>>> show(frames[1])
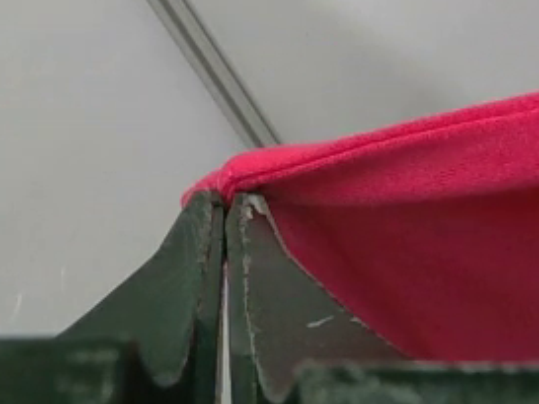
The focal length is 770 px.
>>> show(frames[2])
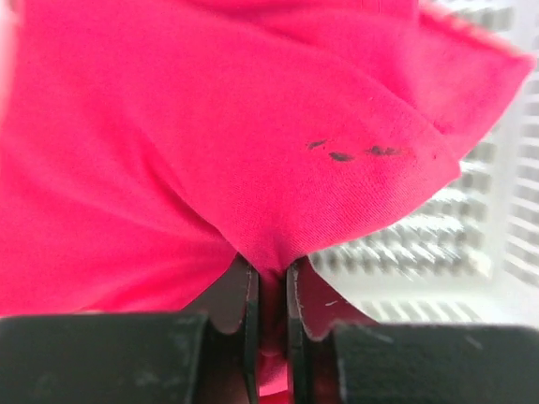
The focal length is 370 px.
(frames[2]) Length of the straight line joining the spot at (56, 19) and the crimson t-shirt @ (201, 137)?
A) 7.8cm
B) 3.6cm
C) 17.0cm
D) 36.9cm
A)
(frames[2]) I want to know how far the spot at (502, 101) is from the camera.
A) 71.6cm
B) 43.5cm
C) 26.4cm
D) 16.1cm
D)
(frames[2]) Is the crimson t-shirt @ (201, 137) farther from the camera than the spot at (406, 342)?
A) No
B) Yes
B)
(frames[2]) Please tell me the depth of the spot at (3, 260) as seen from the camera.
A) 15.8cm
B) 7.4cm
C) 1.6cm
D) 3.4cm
A)
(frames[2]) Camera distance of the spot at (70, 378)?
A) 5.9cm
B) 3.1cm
B)
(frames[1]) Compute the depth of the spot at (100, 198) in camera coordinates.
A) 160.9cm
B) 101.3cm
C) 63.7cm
C)
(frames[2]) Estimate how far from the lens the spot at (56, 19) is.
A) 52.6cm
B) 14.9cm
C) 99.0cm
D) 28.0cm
B)
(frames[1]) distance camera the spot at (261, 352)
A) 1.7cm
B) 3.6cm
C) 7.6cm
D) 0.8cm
C)
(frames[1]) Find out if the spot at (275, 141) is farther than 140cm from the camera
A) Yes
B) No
B)
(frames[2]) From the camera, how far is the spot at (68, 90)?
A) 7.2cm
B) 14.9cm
B)
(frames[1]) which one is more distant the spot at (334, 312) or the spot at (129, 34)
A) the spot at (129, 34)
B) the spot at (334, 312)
A)
